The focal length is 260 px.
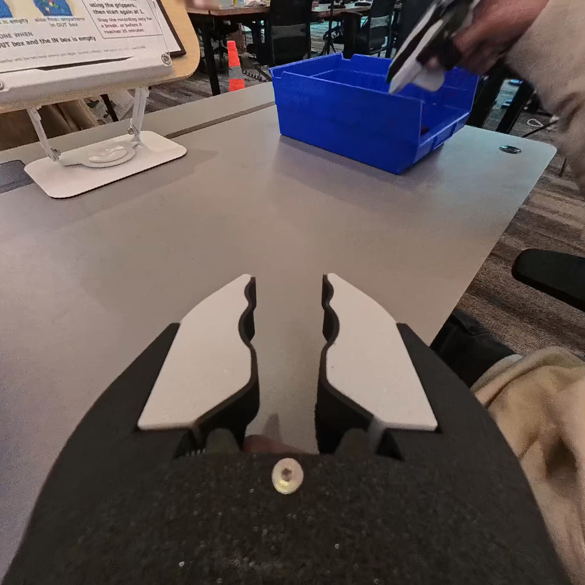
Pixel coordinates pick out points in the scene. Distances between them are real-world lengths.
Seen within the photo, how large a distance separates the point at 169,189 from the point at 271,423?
36.5 centimetres

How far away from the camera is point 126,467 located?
5.3 cm

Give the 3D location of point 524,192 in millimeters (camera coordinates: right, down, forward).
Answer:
(340, -147, 382)

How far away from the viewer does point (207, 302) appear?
103mm

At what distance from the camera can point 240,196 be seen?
378mm

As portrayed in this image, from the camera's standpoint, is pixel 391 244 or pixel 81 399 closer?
pixel 81 399

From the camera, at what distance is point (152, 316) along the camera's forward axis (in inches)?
9.52

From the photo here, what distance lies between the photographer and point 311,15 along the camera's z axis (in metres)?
2.429

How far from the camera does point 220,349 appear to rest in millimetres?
82

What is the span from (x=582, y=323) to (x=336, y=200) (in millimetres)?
1394

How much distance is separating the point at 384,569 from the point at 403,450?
22 millimetres

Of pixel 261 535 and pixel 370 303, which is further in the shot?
pixel 370 303

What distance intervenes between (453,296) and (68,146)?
0.688m

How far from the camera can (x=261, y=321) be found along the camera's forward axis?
0.779 feet

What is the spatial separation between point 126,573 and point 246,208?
0.359 metres

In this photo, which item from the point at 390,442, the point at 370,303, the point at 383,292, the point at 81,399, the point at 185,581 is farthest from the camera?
the point at 383,292

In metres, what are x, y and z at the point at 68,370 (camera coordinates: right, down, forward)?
(-0.181, 0.062, 0.208)

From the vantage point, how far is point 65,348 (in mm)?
220

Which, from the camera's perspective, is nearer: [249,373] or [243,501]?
[243,501]

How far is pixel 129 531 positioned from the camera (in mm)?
42

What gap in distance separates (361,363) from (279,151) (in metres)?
0.492

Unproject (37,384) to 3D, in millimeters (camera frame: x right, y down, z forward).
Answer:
(-198, 72, 200)

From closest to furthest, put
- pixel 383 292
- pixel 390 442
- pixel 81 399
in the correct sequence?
pixel 390 442 → pixel 81 399 → pixel 383 292
